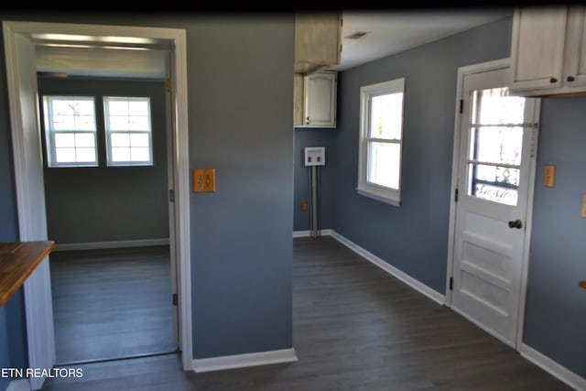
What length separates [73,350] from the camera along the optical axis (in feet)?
10.2

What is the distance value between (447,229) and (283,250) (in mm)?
1702

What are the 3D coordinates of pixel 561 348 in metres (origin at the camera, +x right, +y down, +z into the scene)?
(1.64, 0.93, 2.77)

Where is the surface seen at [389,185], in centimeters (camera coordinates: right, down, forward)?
(105, -11, 498)

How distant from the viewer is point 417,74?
13.9ft

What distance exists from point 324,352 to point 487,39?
8.25ft

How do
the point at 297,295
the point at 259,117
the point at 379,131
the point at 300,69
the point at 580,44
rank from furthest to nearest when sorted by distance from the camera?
the point at 379,131 > the point at 297,295 > the point at 300,69 > the point at 259,117 > the point at 580,44

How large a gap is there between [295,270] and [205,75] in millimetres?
2759

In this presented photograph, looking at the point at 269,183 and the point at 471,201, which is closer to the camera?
the point at 269,183

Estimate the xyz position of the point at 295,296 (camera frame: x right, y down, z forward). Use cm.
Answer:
(2, 91, 412)

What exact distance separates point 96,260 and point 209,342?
9.95 feet

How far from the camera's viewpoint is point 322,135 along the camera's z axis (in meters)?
6.27

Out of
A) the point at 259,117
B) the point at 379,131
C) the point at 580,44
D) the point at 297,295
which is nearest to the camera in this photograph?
the point at 580,44

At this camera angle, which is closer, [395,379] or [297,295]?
[395,379]

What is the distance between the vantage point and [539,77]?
246 cm

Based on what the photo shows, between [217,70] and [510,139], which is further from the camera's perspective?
[510,139]

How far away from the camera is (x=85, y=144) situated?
5.73 metres

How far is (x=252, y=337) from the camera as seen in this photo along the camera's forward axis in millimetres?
2900

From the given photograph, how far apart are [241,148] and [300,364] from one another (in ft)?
4.67

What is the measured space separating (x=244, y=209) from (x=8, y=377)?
160cm

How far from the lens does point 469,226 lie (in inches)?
142

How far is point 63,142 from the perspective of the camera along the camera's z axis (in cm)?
567

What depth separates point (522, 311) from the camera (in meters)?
3.06
